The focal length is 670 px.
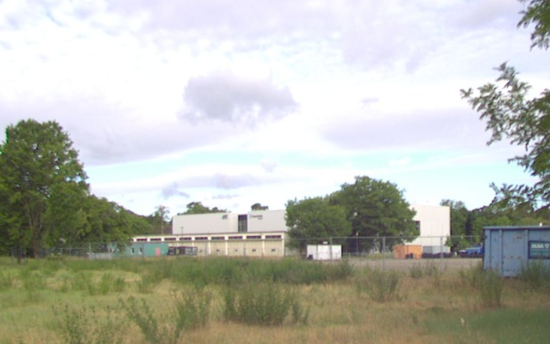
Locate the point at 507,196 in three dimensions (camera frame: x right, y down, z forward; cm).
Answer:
(294, 30, 835)

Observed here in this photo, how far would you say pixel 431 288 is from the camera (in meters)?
17.6

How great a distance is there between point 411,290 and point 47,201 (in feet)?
131

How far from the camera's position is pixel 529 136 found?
9435mm

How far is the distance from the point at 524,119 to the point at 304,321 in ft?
17.8

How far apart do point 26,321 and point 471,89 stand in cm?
1018

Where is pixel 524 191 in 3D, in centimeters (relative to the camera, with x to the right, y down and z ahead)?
(311, 24, 825)

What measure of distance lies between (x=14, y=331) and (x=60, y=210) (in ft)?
136

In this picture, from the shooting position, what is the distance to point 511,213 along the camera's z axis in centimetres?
826

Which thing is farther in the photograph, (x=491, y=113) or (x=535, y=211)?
(x=491, y=113)

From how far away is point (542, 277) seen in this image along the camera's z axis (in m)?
16.8

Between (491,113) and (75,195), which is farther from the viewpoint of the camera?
(75,195)

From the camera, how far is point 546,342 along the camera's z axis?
27.4 ft

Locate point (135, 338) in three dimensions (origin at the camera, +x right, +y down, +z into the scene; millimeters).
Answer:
(-2379, 2761, 11406)

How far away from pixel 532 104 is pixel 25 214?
176ft

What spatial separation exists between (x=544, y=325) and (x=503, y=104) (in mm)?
3265

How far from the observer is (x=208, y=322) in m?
11.7

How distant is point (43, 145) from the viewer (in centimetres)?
5352

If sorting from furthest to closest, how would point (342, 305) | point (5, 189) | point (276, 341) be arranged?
point (5, 189) → point (342, 305) → point (276, 341)

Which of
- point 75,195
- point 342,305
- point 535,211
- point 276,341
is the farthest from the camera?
point 75,195

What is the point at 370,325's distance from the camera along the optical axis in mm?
11908

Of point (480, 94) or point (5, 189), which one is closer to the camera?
point (480, 94)

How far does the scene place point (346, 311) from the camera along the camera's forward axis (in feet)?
48.3
